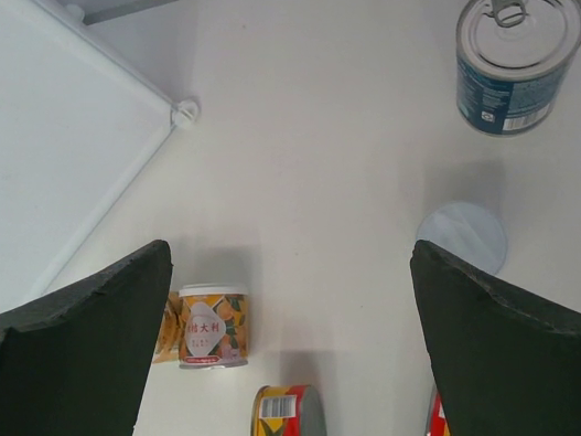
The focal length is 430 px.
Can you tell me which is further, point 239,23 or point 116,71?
point 239,23

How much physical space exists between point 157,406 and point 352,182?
31.1 centimetres

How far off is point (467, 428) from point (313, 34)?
0.472 metres

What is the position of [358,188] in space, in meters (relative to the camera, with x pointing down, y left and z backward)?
(-0.030, -0.069, -0.434)

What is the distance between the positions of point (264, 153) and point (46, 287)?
1.057ft

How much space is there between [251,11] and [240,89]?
4.33 inches

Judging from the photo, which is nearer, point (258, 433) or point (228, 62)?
point (258, 433)

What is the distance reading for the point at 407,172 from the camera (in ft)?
1.379

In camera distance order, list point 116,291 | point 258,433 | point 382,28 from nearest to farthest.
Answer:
point 116,291 < point 258,433 < point 382,28

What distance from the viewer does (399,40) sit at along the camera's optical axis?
45.4cm

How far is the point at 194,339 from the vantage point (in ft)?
1.278

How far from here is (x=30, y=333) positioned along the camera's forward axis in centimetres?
7.5

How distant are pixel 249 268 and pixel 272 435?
0.542 ft

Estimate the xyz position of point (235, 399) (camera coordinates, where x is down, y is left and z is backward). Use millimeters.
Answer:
(179, 54, -433)

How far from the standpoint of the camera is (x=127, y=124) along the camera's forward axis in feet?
1.548

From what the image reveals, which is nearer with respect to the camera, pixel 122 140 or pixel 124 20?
pixel 122 140

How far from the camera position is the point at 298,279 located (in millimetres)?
437

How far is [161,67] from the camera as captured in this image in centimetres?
56.5

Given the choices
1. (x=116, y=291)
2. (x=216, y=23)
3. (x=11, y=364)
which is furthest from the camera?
(x=216, y=23)

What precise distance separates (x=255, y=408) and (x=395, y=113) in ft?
1.011

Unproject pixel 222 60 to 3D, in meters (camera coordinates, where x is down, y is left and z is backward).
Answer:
(-0.198, 0.086, -0.532)

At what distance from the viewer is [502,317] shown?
0.084 meters

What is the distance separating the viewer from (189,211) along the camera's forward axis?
499 millimetres
